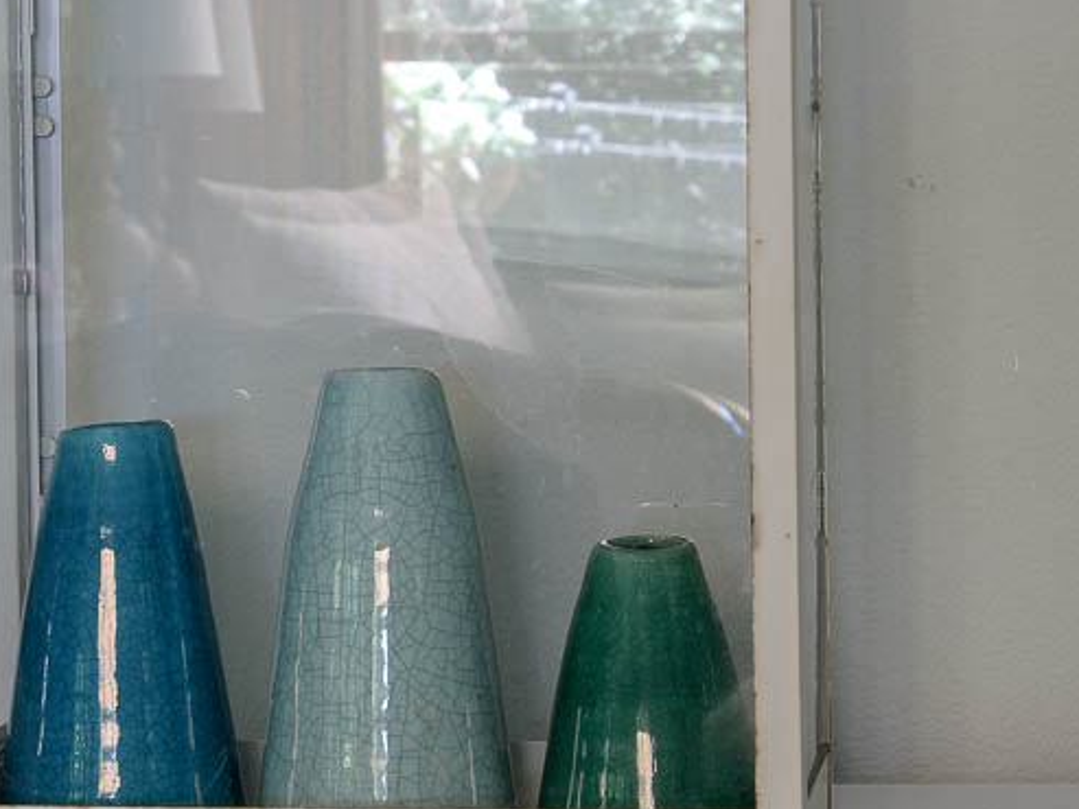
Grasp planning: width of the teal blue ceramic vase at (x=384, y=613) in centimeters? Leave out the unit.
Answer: 5.6
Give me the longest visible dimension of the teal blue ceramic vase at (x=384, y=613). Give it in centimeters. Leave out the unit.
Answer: 12.3
